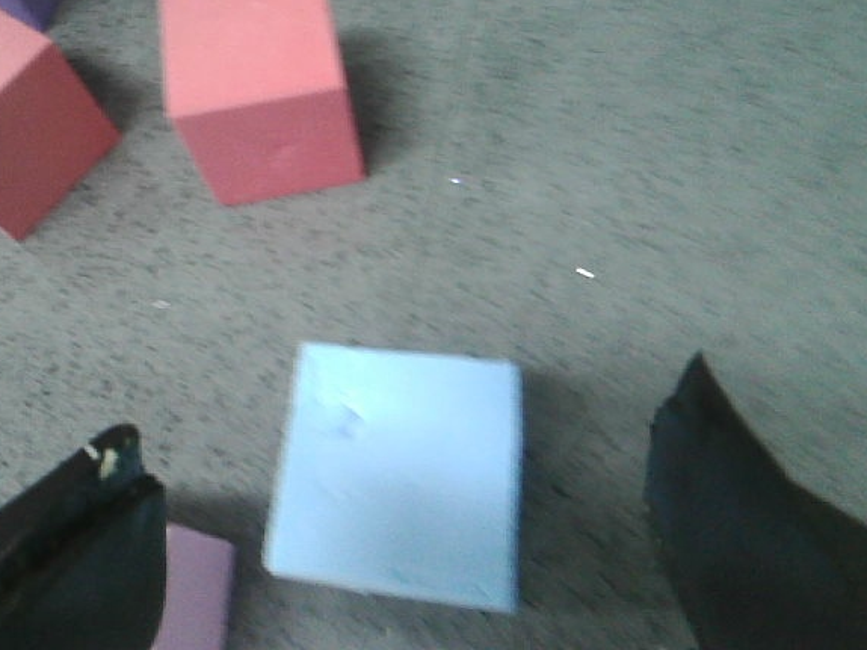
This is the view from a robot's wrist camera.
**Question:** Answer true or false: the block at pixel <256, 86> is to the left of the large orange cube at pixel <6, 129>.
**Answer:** false

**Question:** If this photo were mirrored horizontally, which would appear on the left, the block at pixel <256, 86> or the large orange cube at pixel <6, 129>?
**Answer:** the block

